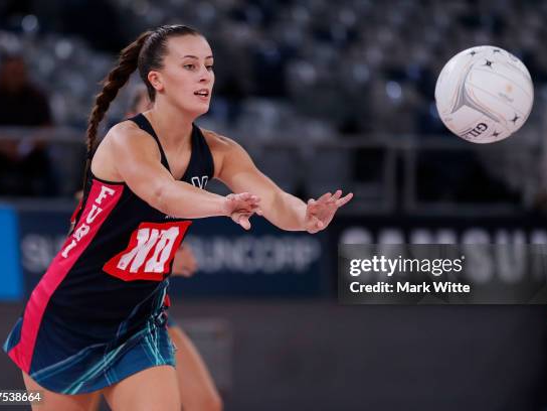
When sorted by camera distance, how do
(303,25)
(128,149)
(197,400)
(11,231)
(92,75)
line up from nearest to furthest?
1. (128,149)
2. (197,400)
3. (11,231)
4. (92,75)
5. (303,25)

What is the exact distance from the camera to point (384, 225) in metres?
14.1

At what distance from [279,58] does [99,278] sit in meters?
13.4

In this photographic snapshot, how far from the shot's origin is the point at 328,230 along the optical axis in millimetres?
14030

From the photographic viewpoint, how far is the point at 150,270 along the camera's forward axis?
739 centimetres

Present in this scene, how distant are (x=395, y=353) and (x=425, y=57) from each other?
8843 millimetres

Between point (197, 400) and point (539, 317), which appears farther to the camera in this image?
point (539, 317)

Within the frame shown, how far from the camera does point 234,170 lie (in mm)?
7665

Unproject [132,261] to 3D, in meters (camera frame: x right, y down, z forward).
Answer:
(-0.51, 0.20, 7.33)

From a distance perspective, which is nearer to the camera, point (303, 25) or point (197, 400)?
point (197, 400)

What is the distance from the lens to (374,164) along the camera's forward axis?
14.2 m

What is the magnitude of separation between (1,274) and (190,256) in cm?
366

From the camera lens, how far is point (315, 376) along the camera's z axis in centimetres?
1428

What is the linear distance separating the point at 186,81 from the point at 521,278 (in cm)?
326

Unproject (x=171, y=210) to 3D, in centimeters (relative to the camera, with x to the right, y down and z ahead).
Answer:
(-33, 1, 658)

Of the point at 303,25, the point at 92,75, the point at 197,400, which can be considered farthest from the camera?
the point at 303,25

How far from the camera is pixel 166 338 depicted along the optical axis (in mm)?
7670

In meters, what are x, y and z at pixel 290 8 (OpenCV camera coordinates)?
(0.20, -2.34, 23.95)

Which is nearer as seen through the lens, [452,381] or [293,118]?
[452,381]

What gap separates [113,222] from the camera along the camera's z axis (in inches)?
284

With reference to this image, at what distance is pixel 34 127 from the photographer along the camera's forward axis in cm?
1470

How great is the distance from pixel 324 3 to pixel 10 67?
416 inches

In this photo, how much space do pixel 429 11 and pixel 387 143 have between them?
12.2 m
